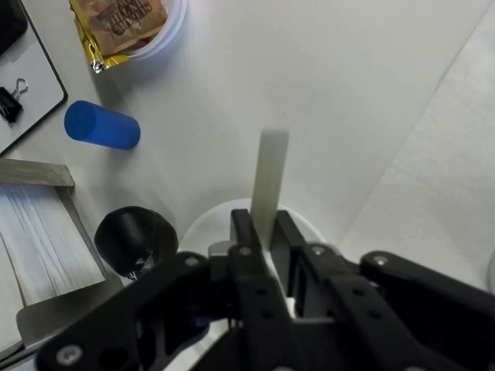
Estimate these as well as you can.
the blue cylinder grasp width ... 0.029 m.
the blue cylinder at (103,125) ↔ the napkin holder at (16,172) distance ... 0.083 m.
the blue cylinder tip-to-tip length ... 0.066 m.
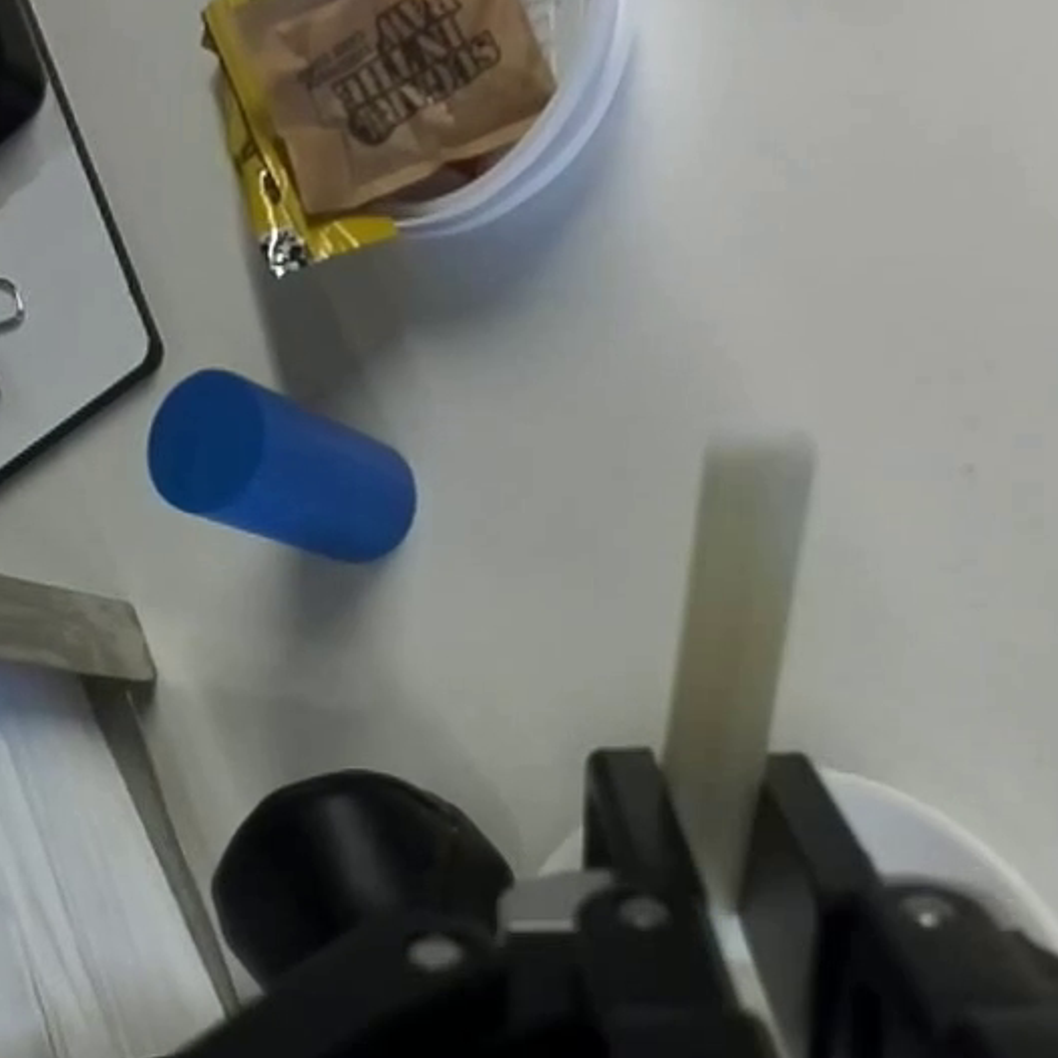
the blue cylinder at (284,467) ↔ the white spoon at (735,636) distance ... 0.157 m.
